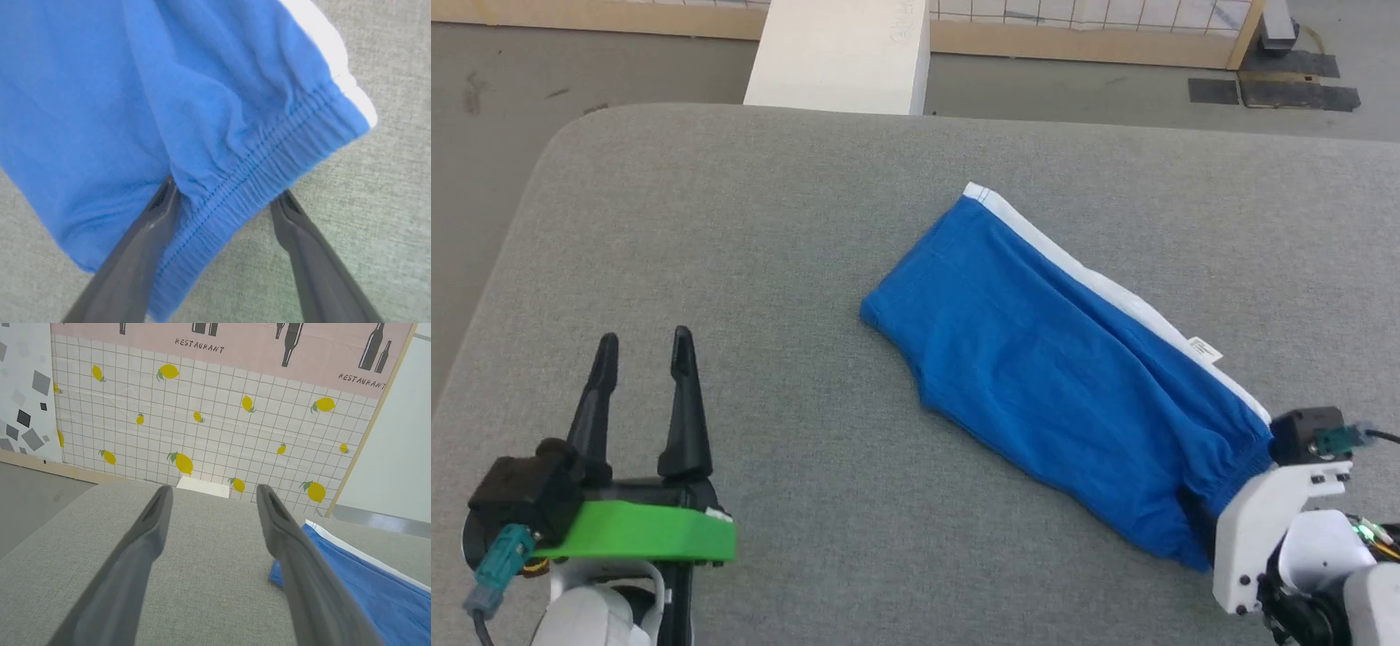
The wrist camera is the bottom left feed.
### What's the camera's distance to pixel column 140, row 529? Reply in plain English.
Estimated at 8.3 centimeters.

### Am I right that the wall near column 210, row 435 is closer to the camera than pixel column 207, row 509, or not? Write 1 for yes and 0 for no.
0

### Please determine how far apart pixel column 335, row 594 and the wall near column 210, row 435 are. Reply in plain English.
Estimated: 85.6 centimeters.

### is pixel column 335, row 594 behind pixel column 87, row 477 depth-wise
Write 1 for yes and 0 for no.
0

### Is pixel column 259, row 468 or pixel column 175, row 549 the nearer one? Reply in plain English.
Pixel column 175, row 549, by the look of it.

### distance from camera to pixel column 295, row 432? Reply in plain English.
85.3 centimeters, roughly.

